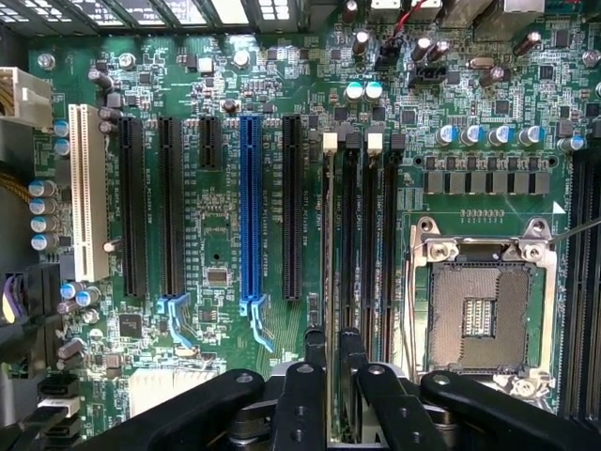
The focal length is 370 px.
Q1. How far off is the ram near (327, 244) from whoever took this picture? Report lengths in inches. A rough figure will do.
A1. 7

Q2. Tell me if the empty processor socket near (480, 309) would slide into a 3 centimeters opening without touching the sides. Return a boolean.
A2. false

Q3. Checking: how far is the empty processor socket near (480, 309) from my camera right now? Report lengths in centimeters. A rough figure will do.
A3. 19

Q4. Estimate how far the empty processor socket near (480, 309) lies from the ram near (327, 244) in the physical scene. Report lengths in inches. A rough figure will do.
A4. 3

